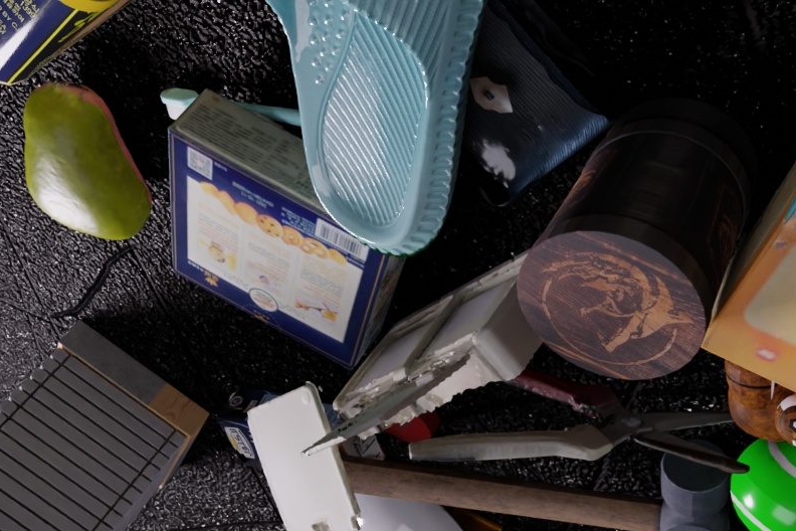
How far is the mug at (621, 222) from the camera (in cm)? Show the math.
Edges: (688, 99), (589, 371)
True span: about 13.4 cm
Apparent span = sqrt((688 - 589)^2 + (371 - 99)^2) = 289 px
Focal length: about 920 px
Depth = focal length * true span / apparent span = 920 * 13.4 / 289 = 42.7 cm
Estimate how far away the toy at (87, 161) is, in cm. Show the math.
Edges: (42, 85), (119, 241)
True span: about 11.6 cm
Apparent span = sqrt((119 - 42)^2 + (241 - 85)^2) = 174 px
Depth = focal length * true span / apparent span = 920 * 11.6 / 174 = 61.3 cm
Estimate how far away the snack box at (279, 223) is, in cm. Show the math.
Edges: (168, 145), (400, 274)
True span: about 16.4 cm
Apparent span = sqrt((400 - 168)^2 + (274 - 145)^2) = 265 px
Depth = focal length * true span / apparent span = 920 * 16.4 / 265 = 56.9 cm
